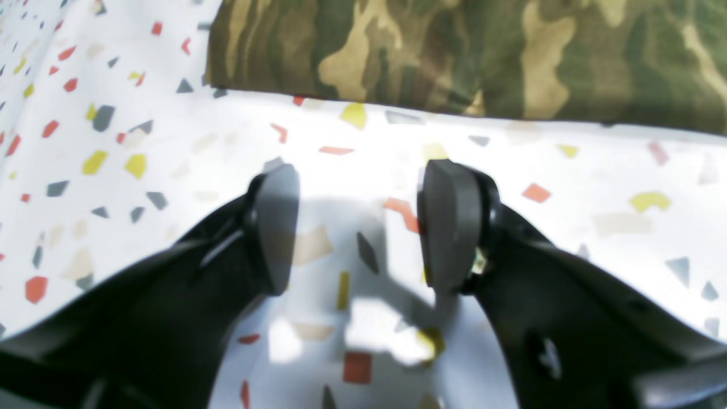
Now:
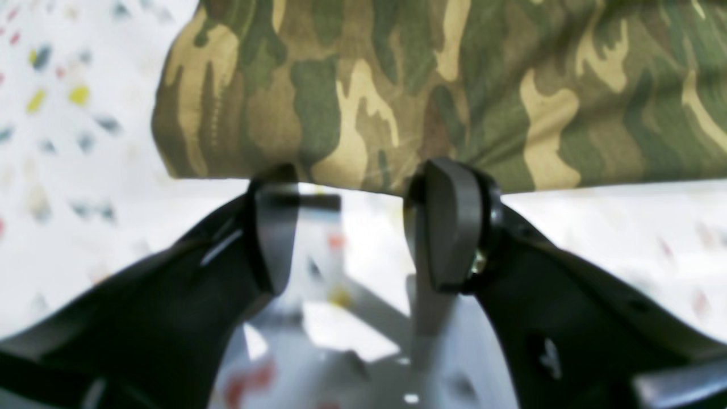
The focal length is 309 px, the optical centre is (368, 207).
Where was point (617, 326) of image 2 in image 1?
on the gripper
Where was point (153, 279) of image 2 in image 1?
on the gripper
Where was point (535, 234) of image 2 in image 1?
on the gripper
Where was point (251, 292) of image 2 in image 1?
on the gripper
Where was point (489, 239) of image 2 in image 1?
on the gripper
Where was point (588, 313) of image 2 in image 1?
on the gripper
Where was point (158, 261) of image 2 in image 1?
on the gripper
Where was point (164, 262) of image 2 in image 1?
on the gripper
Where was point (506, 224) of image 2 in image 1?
on the gripper
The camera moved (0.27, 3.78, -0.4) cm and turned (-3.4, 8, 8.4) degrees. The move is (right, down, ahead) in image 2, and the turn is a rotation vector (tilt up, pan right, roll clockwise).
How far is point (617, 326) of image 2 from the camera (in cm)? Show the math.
Same point in image 1: it moves with the camera, so can't triangulate
Estimated depth ≈ 5.1 cm
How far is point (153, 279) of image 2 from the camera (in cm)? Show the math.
Same point in image 1: it moves with the camera, so can't triangulate
Estimated depth ≈ 5.9 cm
